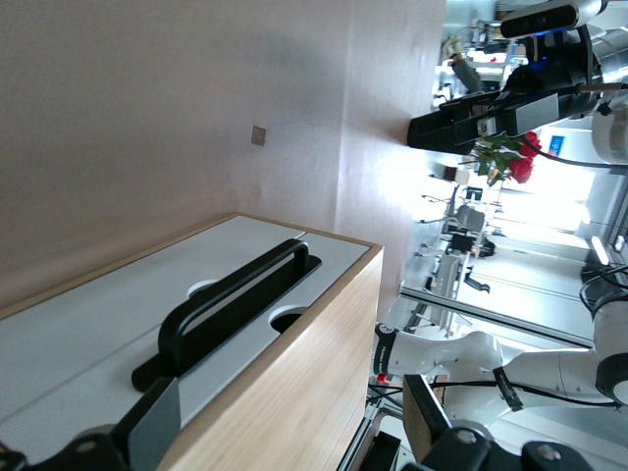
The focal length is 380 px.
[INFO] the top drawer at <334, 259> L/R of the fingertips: right
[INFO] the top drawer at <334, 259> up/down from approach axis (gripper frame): up by 23 millimetres
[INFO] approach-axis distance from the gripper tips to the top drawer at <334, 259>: 222 millimetres
